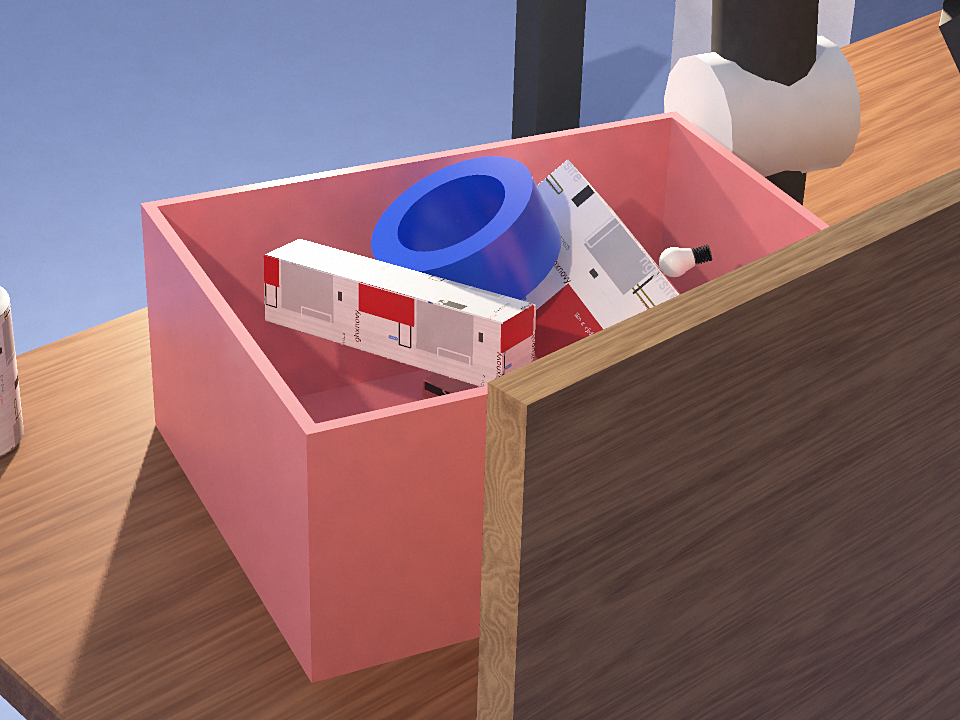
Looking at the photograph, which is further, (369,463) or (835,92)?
(835,92)

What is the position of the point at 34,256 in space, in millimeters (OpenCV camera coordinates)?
(-657, -153, 2949)

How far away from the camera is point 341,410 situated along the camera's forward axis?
139.8 cm

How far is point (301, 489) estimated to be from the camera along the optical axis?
1.092 metres

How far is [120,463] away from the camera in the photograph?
4.394 ft

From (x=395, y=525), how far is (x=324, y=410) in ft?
0.951

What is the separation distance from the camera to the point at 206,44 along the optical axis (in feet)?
12.075

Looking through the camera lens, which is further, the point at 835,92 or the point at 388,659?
the point at 835,92

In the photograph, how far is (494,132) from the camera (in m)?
3.375

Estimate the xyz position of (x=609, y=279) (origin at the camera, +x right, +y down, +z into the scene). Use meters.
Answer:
(0.083, -0.052, 1.285)

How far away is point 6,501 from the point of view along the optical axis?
4.258ft

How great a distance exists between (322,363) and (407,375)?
2.68 inches

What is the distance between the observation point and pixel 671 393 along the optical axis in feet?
2.442

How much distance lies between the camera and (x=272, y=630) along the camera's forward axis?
1.190 m

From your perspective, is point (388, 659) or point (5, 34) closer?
point (388, 659)

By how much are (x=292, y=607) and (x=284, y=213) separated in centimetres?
30.2

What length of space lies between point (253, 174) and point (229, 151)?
98 millimetres
